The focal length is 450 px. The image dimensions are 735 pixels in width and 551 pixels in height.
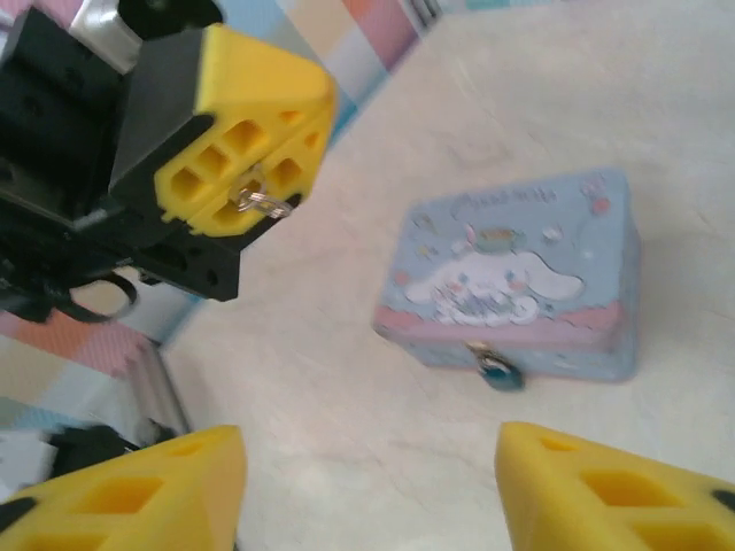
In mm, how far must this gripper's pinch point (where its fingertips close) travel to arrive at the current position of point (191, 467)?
36

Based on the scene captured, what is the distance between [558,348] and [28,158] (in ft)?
0.896

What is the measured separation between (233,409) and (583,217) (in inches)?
16.42

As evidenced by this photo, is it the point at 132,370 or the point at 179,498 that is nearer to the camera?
the point at 179,498

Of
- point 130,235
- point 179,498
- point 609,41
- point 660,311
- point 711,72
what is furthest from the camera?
point 609,41

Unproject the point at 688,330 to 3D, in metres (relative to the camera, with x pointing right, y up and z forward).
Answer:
(0.215, -0.035, 0.294)

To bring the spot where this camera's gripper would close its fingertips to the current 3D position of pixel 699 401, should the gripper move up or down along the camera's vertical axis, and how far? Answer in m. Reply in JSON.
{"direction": "down", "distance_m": 0.040}

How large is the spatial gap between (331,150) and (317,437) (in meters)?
0.448

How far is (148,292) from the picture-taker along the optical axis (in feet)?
2.345

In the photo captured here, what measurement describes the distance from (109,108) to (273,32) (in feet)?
1.985

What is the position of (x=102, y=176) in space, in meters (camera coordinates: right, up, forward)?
(-0.082, 0.032, 0.142)

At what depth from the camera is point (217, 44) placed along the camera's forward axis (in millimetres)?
126

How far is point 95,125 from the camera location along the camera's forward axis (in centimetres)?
15.2

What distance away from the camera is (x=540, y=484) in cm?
7.2

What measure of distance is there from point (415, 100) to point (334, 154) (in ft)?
0.471

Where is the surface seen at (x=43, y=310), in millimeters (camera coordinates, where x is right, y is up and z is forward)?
(-136, -14, 191)

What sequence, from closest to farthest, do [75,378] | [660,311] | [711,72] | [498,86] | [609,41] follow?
[660,311]
[711,72]
[609,41]
[498,86]
[75,378]

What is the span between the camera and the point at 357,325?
1.558 ft

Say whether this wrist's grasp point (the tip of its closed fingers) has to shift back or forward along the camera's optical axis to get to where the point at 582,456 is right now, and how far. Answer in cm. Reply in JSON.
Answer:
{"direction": "back", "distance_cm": 1.9}

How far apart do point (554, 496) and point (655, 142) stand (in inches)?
16.16

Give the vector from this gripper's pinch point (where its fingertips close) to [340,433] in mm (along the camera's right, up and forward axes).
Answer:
(-21, -109, 322)

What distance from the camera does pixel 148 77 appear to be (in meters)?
0.138

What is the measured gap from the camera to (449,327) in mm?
313

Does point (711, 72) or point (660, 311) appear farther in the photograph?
point (711, 72)

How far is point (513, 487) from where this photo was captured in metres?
0.084

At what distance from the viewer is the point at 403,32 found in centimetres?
79.2

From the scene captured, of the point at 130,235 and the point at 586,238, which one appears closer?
the point at 130,235
